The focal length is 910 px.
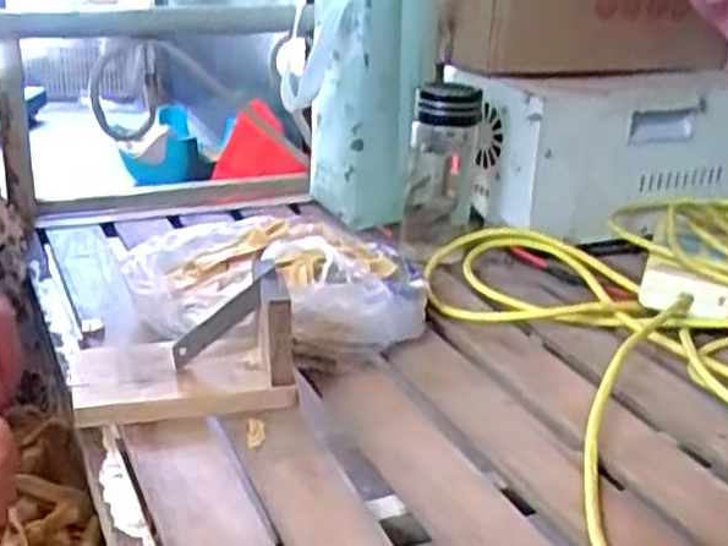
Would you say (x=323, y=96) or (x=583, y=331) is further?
(x=323, y=96)

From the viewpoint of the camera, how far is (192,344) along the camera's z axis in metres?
0.673

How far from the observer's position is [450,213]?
95.5cm

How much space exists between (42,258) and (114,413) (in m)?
0.304

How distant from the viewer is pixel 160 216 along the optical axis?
0.998 metres

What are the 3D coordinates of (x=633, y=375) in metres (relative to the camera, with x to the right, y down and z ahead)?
(0.217, 0.083, 0.745)

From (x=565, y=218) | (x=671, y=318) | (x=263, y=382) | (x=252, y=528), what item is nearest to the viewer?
(x=252, y=528)

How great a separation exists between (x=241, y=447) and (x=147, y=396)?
0.284 ft

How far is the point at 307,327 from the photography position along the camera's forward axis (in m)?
0.725

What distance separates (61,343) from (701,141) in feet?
2.279

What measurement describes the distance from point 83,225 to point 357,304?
0.396 metres

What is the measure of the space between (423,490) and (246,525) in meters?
0.119

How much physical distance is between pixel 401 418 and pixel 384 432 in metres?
0.016

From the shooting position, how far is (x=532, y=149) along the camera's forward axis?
0.937 meters

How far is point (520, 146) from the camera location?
96.1 centimetres

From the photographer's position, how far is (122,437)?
620 millimetres

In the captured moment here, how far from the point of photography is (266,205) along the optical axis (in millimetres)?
1068

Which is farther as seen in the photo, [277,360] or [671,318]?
[671,318]

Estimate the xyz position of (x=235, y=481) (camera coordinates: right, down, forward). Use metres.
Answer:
(-0.082, 0.134, 0.581)

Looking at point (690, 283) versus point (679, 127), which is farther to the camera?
point (679, 127)

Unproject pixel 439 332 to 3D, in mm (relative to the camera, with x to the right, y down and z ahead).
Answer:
(68, 53, 819)

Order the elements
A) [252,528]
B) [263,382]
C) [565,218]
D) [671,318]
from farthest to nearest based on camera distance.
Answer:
[565,218], [671,318], [263,382], [252,528]

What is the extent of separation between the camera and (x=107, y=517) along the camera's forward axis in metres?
0.548
